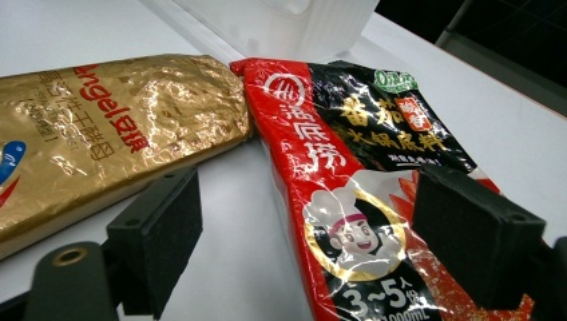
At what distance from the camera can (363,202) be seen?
0.124m

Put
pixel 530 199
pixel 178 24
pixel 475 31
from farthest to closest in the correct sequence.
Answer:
pixel 475 31, pixel 178 24, pixel 530 199

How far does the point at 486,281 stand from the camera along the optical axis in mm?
66

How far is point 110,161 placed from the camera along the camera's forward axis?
0.124m

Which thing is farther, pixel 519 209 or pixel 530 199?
pixel 530 199

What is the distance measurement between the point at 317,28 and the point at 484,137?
185mm

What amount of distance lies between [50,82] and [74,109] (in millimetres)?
19

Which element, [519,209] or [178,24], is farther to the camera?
[178,24]

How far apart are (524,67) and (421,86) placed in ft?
5.118

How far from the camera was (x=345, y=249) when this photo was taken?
110mm

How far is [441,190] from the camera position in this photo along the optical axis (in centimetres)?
8.1

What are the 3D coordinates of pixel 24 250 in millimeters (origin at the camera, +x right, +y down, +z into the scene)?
(-102, 36, 114)

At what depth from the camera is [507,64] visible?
4.623ft

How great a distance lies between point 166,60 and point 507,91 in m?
0.393

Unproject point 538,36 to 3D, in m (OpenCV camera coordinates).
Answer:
(1.192, -0.578, 1.350)

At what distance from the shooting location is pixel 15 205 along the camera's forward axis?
0.103 m

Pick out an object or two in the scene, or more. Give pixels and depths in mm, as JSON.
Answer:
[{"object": "gold packet", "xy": [100, 127], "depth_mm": 131}]

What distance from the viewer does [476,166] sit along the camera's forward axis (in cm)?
18.6
